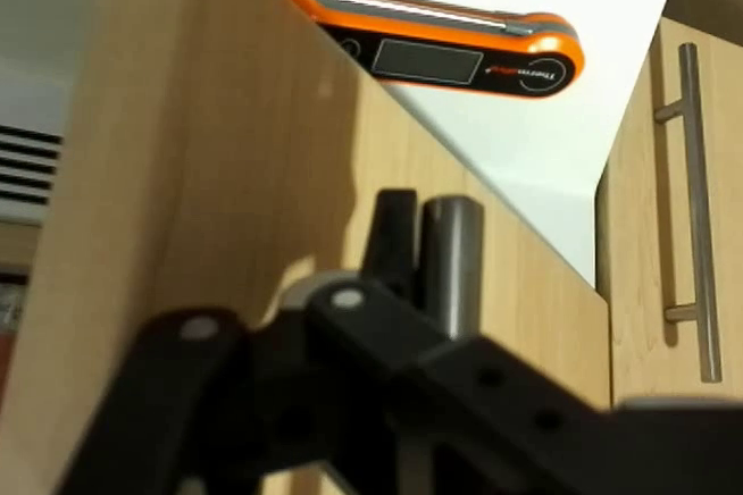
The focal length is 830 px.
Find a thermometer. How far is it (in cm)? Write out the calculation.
Position in the image: (445, 43)
Opposite edges: (414, 83), (428, 1)
Size in pixels = sqrt((428 - 414)**2 + (83 - 1)**2) = 83 px
Physical size ~ 3.8 cm
Depth = focal length * physical size / size in pixels = 830 * 3.8 / 83 = 38.0 cm
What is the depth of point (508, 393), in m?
0.089
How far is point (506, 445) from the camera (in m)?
0.081
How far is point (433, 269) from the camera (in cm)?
14.2
